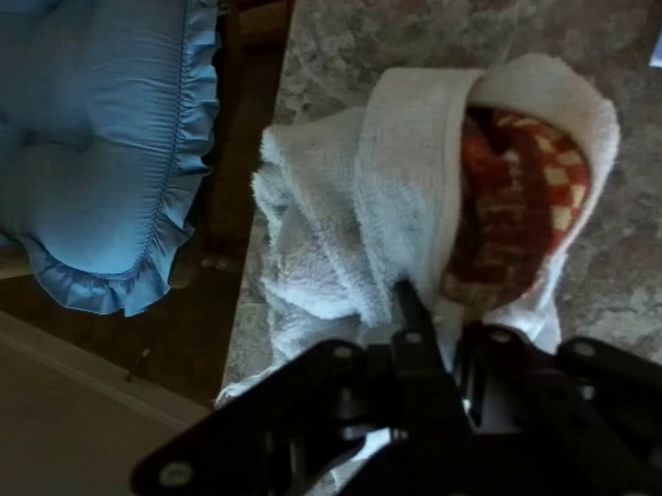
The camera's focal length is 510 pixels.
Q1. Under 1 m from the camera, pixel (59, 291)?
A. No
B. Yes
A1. B. Yes

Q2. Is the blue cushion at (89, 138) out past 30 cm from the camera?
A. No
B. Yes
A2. B. Yes

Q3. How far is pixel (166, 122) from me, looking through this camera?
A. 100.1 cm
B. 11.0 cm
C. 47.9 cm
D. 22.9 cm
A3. C. 47.9 cm

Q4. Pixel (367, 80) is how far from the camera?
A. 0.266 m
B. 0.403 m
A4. A. 0.266 m

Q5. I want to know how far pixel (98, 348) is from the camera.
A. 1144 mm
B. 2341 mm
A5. A. 1144 mm

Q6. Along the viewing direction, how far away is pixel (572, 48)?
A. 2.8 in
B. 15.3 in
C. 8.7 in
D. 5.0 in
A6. C. 8.7 in

